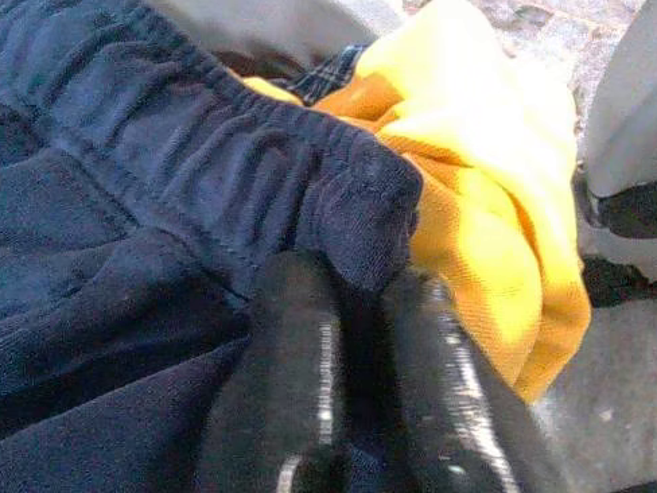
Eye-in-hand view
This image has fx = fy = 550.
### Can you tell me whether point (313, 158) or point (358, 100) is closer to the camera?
Point (313, 158).

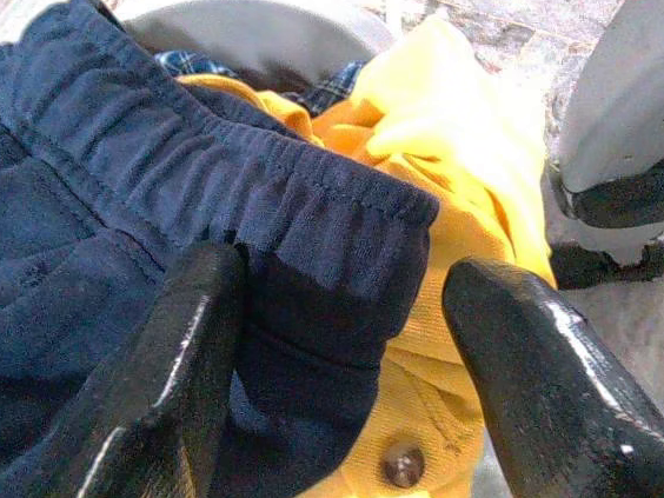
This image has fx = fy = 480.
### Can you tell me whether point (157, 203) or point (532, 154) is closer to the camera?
Point (157, 203).

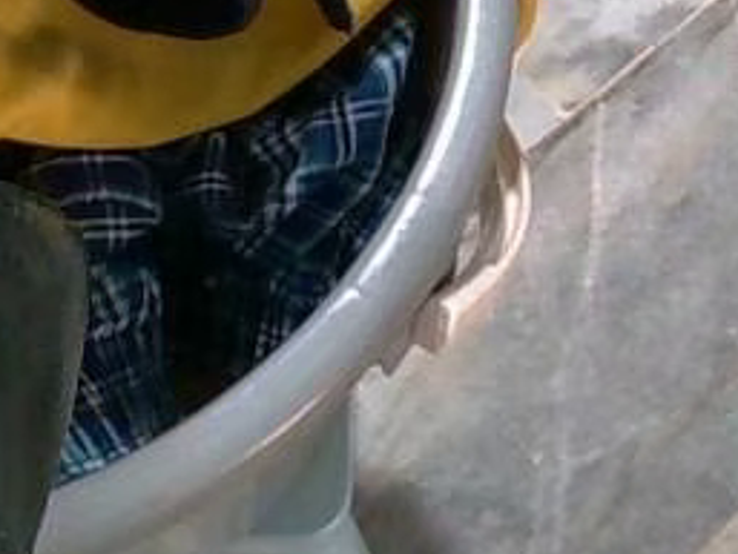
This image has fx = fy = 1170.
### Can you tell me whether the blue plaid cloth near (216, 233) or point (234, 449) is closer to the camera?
Point (234, 449).

